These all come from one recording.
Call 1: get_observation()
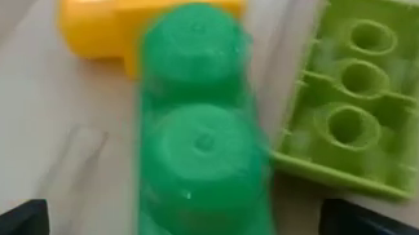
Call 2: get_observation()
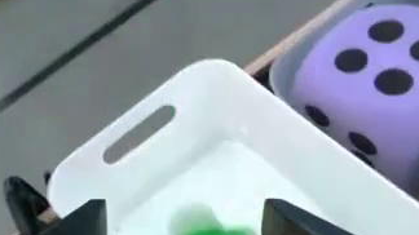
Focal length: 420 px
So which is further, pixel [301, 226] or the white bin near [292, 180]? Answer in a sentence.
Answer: Depth comparison of pixel [301, 226] and the white bin near [292, 180]: the farther is the white bin near [292, 180].
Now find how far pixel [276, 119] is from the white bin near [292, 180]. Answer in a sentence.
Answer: The direct distance between the white bin near [292, 180] and pixel [276, 119] works out to 0.060 metres.
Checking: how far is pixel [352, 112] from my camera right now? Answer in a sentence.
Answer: Pixel [352, 112] has a depth from the camera of 0.222 metres.
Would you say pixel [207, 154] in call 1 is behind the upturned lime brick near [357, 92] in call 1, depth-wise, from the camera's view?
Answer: No.
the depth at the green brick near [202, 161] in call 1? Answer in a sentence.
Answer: Measured from the camera, the green brick near [202, 161] in call 1 is 0.084 metres away.
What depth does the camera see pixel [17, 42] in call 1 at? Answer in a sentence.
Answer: Seen from the camera, pixel [17, 42] in call 1 lies at a depth of 0.153 metres.
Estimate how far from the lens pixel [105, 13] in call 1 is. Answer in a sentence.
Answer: Relative to the camera, pixel [105, 13] in call 1 sits at a depth of 0.127 metres.
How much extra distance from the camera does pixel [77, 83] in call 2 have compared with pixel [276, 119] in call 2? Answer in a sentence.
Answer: From the viewpoint, pixel [77, 83] in call 2 is farther than pixel [276, 119] in call 2 by approximately 1.429 metres.
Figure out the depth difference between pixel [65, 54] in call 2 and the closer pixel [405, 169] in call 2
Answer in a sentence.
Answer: Pixel [65, 54] in call 2 is farther from the camera than pixel [405, 169] in call 2 by 1.579 metres.
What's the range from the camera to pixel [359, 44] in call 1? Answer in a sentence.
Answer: The camera sees pixel [359, 44] in call 1 at a depth of 0.128 metres.
